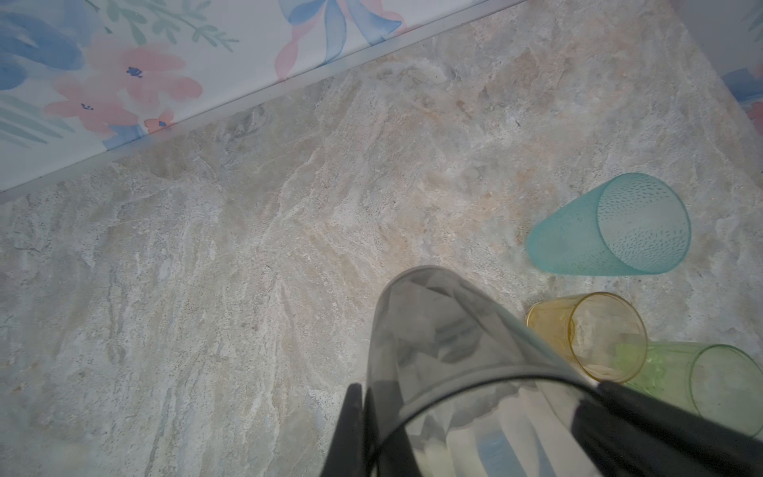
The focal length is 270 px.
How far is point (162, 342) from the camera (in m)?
0.296
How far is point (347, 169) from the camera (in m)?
0.340
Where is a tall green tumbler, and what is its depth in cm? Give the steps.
Pixel: (621, 231)
Edges: (605, 182), (609, 275)
Size in pixels = sqrt((609 - 605)**2 + (275 - 182)**2) = 93 px
Actual size ~ 7.5 cm
Distance = focal length * actual size / size in pixels = 270 * 7.5 / 93 = 21.8 cm
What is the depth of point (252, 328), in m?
0.302
